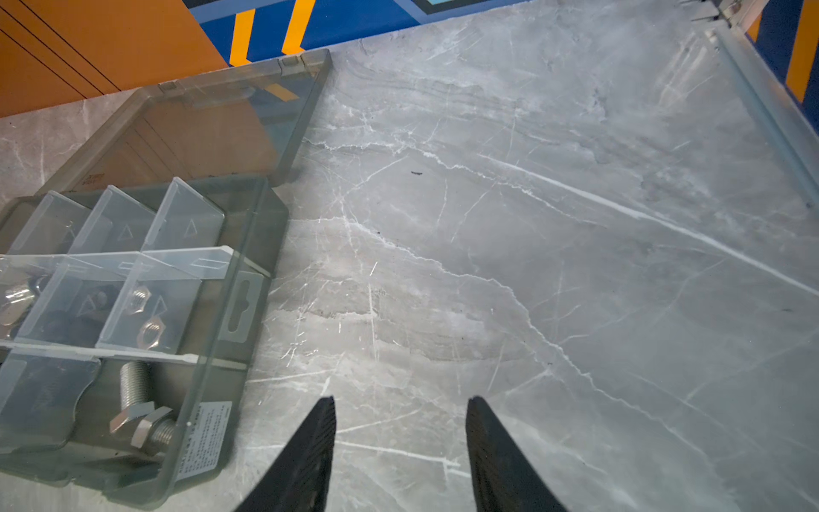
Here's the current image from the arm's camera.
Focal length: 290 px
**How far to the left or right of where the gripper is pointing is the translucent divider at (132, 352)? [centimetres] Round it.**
left by 16

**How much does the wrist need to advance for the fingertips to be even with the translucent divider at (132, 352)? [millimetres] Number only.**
66

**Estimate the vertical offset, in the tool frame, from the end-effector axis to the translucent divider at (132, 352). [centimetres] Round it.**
down by 4

